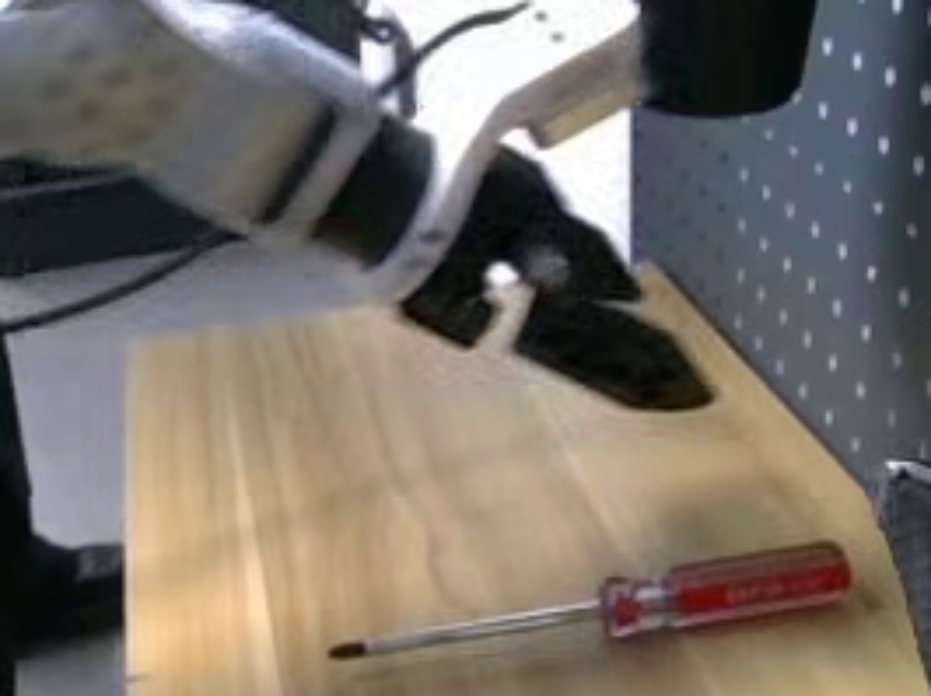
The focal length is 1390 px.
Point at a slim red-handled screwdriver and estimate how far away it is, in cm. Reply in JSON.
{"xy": [799, 578], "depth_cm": 45.5}
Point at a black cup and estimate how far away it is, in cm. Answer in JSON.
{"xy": [719, 19], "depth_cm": 41.7}
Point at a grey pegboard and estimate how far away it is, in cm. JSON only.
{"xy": [852, 232], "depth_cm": 50.3}
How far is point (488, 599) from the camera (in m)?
0.477
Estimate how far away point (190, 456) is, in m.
0.592
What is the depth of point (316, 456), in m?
0.579
